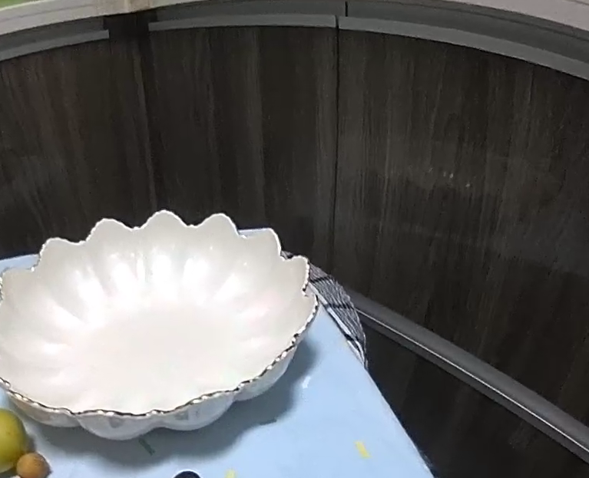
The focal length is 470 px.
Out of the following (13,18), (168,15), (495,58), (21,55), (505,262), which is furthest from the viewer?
(168,15)

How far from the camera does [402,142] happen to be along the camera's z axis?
47.3 cm

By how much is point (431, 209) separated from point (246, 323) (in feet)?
0.729

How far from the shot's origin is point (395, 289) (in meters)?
0.539

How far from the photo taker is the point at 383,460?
29.8 cm

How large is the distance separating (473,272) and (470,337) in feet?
0.248

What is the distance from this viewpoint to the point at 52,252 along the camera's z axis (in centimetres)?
43.2

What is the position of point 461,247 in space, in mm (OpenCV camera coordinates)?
(170, 1, 462)

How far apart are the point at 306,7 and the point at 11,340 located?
454 mm

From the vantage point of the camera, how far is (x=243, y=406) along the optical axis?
1.122 feet

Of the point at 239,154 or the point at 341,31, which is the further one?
the point at 239,154

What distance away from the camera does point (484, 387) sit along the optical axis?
481 millimetres

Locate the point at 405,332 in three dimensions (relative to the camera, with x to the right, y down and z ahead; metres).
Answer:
(0.134, 0.106, 0.547)

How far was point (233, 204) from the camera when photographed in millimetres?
689

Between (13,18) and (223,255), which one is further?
(13,18)

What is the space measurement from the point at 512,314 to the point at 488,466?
206mm

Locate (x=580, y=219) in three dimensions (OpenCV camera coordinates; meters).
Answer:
(0.253, -0.033, 0.365)

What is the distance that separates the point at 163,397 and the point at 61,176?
0.486m

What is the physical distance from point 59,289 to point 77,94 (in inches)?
14.84

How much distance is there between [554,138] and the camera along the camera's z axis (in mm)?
361

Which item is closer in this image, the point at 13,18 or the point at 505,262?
the point at 505,262

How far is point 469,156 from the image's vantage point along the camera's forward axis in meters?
0.426

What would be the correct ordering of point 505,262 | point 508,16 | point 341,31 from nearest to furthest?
point 508,16 < point 505,262 < point 341,31
